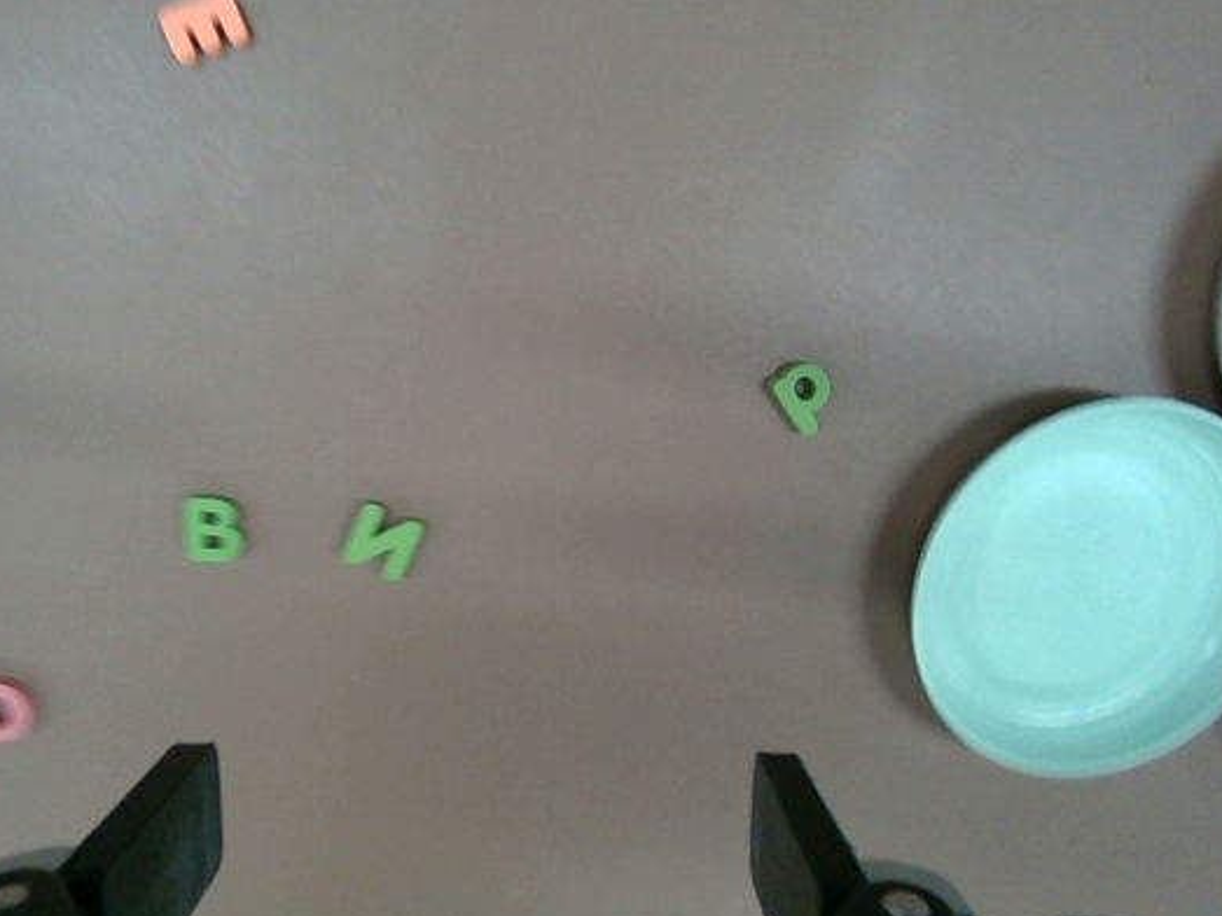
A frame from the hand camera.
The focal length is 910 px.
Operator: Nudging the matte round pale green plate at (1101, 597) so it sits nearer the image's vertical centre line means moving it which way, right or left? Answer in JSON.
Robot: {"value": "left"}
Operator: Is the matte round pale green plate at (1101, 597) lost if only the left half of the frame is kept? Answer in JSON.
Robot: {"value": "yes"}
